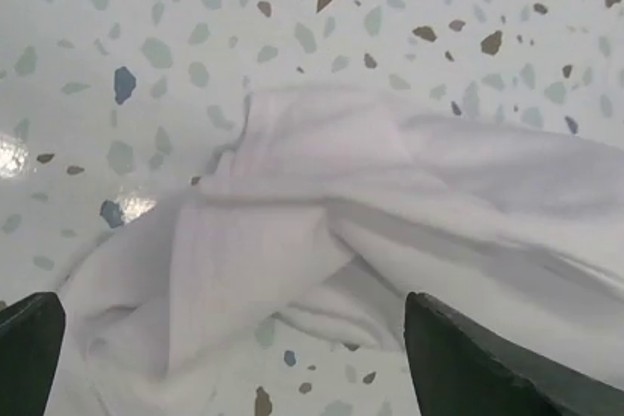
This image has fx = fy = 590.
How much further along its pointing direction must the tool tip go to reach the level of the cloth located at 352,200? About 0.133 meters.
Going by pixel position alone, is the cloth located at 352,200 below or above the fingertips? Above.
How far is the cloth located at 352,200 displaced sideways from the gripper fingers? 0.057 meters right.
